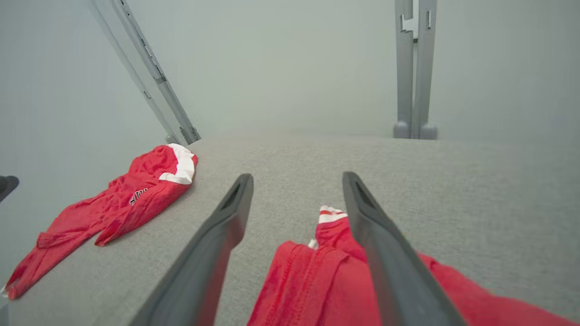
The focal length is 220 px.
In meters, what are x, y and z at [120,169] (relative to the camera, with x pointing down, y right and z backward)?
(0.029, -0.719, -0.934)

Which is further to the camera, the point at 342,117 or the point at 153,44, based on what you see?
the point at 153,44

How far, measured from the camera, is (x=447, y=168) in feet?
0.878

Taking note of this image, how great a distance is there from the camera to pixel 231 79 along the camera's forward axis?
0.853m

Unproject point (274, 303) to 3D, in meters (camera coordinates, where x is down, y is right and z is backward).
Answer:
(0.093, -0.010, -0.146)

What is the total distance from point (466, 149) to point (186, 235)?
1.267 feet

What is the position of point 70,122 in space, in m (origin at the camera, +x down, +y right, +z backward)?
(-0.145, -0.797, -0.780)

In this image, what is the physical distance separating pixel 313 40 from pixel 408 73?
26.7 centimetres

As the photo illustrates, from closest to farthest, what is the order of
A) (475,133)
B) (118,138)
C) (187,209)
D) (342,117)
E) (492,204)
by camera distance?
(492,204), (187,209), (475,133), (342,117), (118,138)

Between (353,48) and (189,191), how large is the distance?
1.728ft

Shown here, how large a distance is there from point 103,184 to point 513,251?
117.6 centimetres

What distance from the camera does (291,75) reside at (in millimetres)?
719

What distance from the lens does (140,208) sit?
1.076 ft

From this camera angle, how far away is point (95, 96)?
0.834 meters

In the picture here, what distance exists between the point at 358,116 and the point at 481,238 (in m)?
0.550

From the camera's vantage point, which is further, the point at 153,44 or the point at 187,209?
the point at 153,44

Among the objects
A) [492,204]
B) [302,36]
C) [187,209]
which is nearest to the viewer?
[492,204]

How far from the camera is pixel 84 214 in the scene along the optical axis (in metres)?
0.405

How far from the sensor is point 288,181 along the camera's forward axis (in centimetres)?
32.1

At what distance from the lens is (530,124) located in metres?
0.478

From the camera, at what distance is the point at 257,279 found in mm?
212

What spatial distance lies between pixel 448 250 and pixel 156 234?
0.346 metres

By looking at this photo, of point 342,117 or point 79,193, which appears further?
point 79,193
